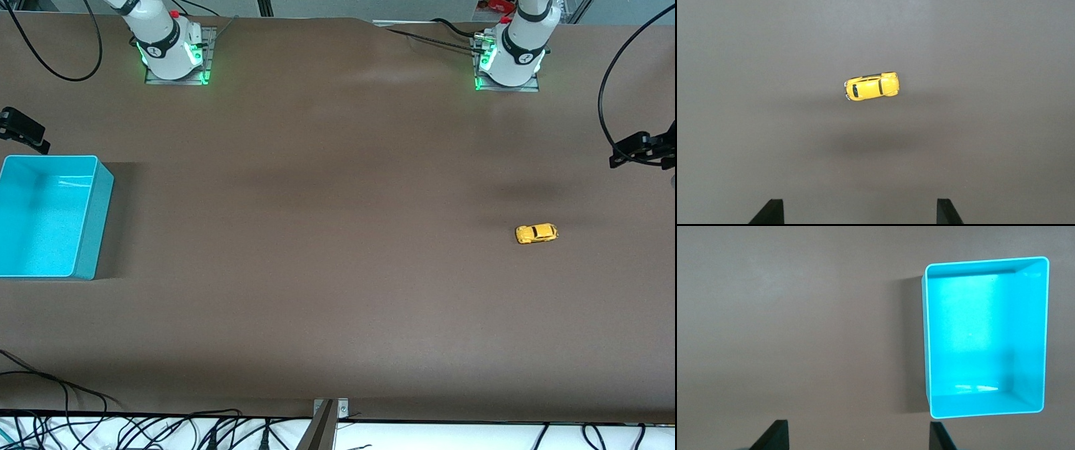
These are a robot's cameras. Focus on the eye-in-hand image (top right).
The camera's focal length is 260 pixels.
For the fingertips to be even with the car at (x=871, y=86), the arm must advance 34.6 centimetres.
